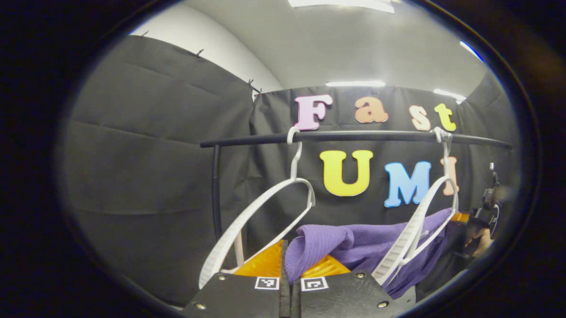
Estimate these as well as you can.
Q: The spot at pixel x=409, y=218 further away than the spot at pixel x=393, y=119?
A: No
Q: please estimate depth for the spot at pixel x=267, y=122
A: 113.4 cm
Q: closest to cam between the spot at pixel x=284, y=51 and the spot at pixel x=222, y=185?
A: The spot at pixel x=222, y=185
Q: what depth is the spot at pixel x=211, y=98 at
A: 87.8 cm
